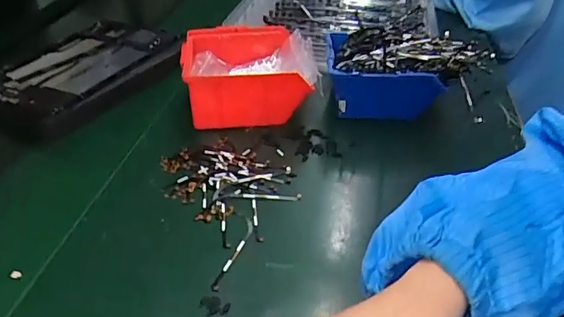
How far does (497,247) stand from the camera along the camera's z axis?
0.783ft

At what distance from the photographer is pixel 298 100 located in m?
0.509

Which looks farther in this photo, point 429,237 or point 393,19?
point 393,19

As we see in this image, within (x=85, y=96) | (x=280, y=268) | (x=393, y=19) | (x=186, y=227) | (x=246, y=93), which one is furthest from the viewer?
(x=393, y=19)

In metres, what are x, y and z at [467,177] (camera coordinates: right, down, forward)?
(0.117, 0.012, 0.308)

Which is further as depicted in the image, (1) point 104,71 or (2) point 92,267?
(1) point 104,71

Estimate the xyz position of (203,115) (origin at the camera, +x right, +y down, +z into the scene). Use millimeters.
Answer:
(-82, -45, 511)

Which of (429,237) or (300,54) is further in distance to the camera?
(300,54)

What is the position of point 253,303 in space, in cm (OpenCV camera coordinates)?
(-2.0, 10.2, 34.4)

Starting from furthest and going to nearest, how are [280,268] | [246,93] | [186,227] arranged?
[246,93] → [186,227] → [280,268]

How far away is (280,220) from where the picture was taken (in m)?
0.411

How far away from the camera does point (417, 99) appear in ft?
1.657

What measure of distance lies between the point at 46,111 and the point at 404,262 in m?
0.429

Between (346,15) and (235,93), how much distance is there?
0.244 m

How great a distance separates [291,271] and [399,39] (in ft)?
0.989

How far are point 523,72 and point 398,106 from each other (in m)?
0.442

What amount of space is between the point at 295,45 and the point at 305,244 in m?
0.270

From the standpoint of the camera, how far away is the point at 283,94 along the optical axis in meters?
0.501

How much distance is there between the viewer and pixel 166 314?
341 mm

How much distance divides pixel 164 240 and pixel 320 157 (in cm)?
17.2

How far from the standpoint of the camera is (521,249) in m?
0.241

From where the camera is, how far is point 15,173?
46.5 cm

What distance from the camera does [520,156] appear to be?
343 millimetres
